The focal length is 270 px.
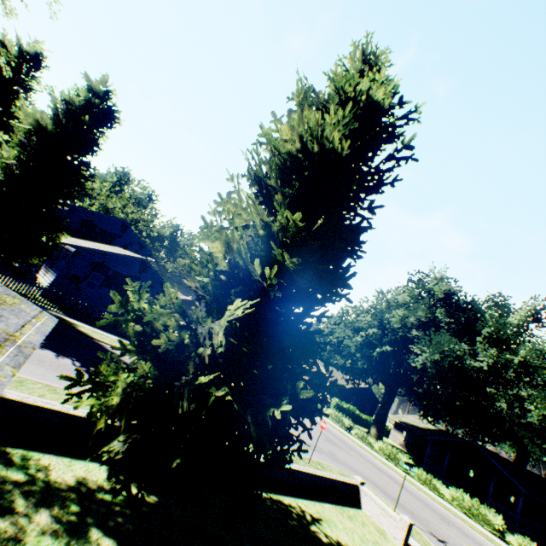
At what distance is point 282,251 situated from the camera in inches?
292

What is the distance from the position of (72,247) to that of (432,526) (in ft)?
101

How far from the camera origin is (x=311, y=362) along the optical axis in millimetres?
8789

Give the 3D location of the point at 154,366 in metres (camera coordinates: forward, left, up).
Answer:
(6.41, 2.77, -2.19)

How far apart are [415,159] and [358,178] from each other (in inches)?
84.6

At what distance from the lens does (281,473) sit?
1090 cm

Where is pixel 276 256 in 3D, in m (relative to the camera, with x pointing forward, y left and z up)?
(7.71, -0.11, 0.47)

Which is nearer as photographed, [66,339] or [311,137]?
[311,137]

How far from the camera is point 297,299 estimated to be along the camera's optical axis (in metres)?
7.27

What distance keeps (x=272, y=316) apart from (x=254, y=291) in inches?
32.9

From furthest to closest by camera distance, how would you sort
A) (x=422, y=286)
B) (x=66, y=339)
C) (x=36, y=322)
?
(x=422, y=286), (x=66, y=339), (x=36, y=322)

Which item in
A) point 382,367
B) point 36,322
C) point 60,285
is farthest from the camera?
point 382,367

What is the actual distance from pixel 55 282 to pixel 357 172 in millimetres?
24314

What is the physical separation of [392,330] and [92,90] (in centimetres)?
3706

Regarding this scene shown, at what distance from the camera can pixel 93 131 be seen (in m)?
19.4

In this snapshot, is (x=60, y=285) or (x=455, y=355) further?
(x=455, y=355)

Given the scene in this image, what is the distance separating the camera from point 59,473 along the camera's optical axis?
6.20 metres

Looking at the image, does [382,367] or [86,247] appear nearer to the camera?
[86,247]

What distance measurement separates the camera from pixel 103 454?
7.20 meters

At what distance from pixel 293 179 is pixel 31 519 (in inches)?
398

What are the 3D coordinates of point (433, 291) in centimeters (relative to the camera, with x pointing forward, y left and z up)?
(3481, -2051, -234)

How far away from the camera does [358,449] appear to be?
26.2 m

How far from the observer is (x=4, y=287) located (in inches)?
158
